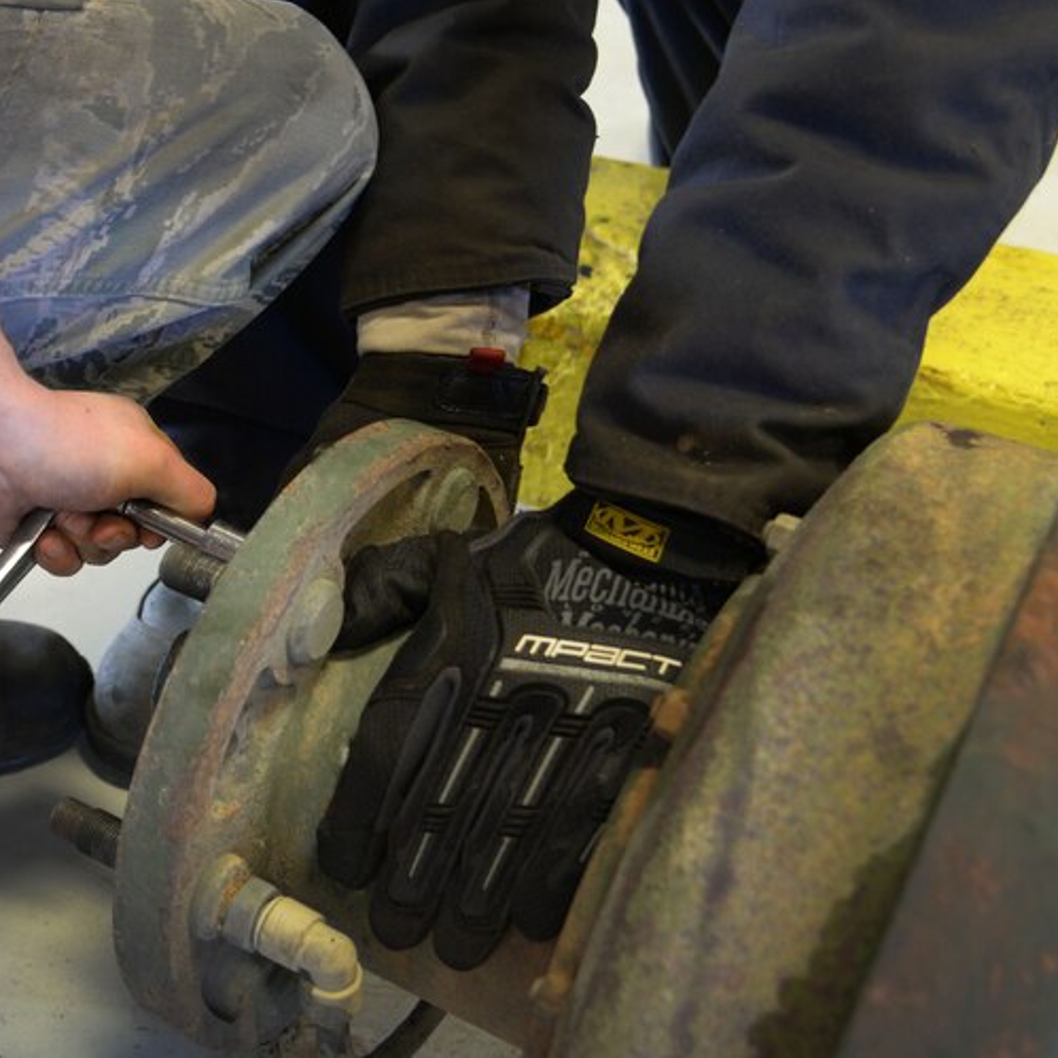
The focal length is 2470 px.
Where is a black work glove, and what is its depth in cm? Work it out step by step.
Location: (497, 726)
Edges: (399, 946), (573, 509)
Apparent size = √((573 - 399)² + (946 - 509)²) = 470 px
Physical size ≈ 19.6 cm
Depth = focal length · physical size / apparent size = 2470 · 19.6 / 470 = 103.0 cm
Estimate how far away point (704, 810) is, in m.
0.871
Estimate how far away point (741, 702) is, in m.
0.880
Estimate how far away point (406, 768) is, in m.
1.026
